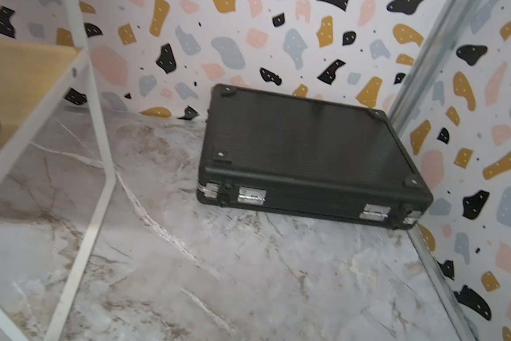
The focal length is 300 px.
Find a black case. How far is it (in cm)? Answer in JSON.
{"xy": [316, 159], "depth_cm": 38.5}
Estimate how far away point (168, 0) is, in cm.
42.2
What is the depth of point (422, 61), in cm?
46.1
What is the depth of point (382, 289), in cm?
33.9
